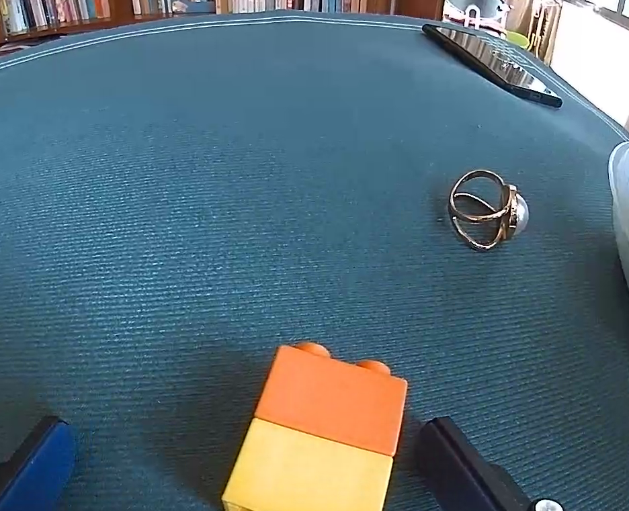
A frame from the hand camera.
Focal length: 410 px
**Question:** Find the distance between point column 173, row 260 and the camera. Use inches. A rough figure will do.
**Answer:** 6

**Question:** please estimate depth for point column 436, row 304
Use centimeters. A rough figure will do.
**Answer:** 14

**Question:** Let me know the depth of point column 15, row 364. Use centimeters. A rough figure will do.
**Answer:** 10

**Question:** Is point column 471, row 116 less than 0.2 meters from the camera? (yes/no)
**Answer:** no

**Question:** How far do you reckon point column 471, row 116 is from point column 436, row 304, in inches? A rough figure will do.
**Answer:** 7

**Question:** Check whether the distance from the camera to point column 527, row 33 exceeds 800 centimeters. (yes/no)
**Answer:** no

